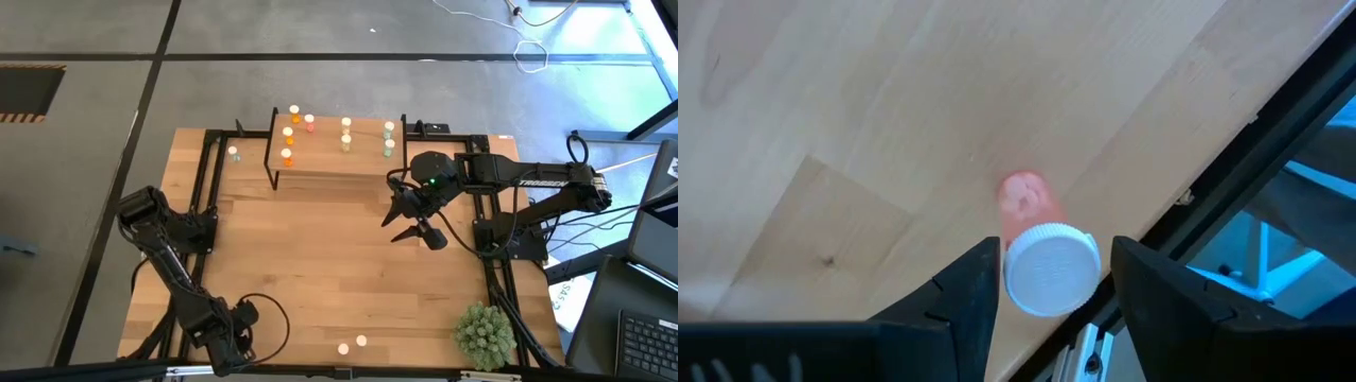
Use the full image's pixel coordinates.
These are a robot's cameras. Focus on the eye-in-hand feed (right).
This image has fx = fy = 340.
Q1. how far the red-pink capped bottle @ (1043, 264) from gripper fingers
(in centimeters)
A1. I'd put it at 2.1 centimeters.

